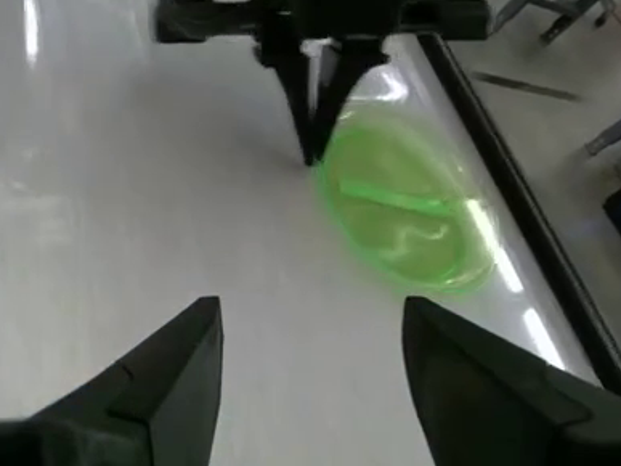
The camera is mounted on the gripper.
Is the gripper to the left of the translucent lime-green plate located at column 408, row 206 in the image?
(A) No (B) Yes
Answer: B
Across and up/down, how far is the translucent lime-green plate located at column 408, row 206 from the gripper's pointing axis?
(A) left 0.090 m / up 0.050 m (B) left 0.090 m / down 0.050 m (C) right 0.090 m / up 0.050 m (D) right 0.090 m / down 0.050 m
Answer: D
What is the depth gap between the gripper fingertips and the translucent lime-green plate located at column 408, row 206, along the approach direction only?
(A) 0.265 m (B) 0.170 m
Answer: A
